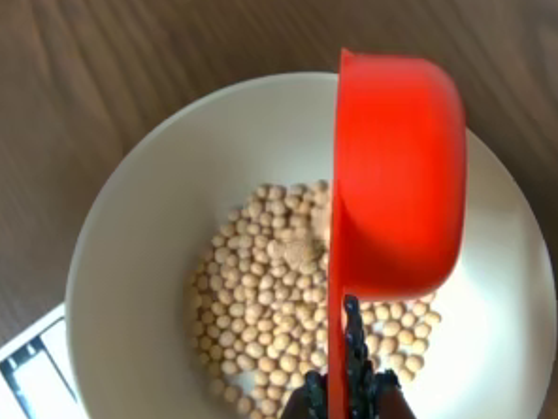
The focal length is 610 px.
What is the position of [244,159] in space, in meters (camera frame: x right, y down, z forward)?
(-0.014, -0.021, 0.261)

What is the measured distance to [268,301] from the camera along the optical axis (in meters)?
0.265

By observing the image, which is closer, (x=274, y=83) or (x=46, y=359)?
(x=274, y=83)

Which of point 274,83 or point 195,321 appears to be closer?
point 274,83

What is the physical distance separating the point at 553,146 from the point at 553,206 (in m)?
0.035

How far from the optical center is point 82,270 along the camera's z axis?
21.6 cm

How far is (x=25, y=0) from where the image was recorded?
365 millimetres

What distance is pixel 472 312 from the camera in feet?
0.808

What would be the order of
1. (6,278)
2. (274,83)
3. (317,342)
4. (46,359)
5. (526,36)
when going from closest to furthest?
1. (274,83)
2. (317,342)
3. (46,359)
4. (6,278)
5. (526,36)

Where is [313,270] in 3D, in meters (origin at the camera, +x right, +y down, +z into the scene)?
(0.016, 0.027, 0.267)

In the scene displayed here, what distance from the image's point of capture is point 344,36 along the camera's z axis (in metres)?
0.349

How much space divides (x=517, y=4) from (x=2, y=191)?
0.306 m

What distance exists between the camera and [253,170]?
269 millimetres

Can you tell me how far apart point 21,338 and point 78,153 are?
0.101m

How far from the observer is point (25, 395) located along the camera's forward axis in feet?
0.945

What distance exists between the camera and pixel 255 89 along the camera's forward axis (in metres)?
0.232

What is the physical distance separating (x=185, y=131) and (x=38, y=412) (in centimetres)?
15.1

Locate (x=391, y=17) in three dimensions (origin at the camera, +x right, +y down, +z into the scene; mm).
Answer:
(66, -111, 351)

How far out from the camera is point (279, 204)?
0.276 metres

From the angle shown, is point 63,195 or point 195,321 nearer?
point 195,321

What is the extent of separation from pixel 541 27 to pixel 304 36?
0.454 ft

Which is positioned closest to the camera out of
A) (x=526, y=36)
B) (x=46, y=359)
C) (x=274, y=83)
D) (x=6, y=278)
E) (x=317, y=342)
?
(x=274, y=83)

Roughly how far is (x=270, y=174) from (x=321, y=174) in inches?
0.90
